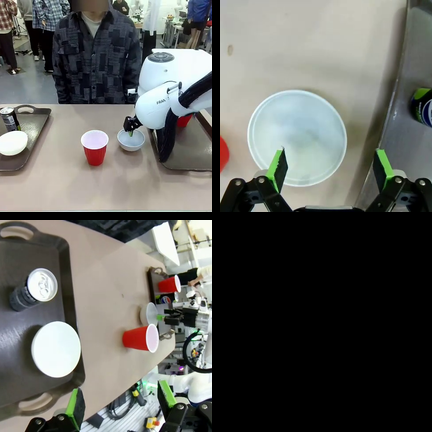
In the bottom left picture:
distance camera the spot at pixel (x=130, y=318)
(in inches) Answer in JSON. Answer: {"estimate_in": 25.4}
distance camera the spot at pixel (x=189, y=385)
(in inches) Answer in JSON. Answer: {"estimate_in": 31.6}
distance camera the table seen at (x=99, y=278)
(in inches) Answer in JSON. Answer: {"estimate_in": 20.7}
